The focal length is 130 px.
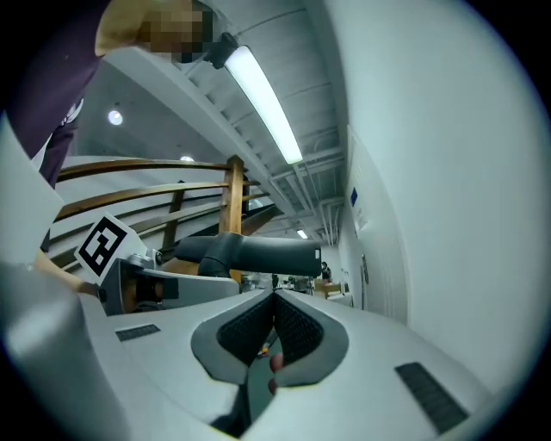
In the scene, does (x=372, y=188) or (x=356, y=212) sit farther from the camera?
(x=356, y=212)

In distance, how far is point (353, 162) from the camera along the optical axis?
3.750ft

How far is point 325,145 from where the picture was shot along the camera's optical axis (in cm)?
157.0

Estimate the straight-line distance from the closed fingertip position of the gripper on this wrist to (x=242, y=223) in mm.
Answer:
1531

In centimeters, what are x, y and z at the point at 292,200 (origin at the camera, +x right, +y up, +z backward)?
(41.2, 56.0, -309.0)

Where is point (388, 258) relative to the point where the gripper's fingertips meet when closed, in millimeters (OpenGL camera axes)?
(813, -199, -622)

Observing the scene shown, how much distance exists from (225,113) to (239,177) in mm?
758

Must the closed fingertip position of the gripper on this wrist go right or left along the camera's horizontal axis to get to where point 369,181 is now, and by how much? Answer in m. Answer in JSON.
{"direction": "right", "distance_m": 0.762}

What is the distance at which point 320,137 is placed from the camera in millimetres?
1455

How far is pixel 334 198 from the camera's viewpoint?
2432 millimetres

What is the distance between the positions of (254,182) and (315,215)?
6.415 ft

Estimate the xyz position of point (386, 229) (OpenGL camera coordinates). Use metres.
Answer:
(0.768, -0.043, -0.736)

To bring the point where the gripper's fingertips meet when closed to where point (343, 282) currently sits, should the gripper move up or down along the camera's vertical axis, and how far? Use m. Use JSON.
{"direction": "down", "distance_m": 2.271}

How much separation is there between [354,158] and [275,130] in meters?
0.809

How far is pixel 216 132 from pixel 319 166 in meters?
1.389

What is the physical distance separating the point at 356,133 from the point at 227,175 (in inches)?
52.36

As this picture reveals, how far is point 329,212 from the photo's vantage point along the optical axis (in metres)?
2.956

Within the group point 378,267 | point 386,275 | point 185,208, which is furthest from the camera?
point 185,208

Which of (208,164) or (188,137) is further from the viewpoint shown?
(188,137)

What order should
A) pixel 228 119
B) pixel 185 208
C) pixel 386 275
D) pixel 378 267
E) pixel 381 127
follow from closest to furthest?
pixel 381 127 < pixel 386 275 < pixel 378 267 < pixel 228 119 < pixel 185 208

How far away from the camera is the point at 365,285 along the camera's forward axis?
137.9 centimetres

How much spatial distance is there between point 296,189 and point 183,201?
2112 mm

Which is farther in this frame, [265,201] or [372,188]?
[265,201]

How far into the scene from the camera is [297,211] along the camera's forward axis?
10.705 feet

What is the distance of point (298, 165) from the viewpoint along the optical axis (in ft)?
5.728

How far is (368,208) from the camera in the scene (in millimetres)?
1045

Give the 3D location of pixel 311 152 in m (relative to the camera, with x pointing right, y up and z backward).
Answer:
(0.514, 1.022, -1.681)
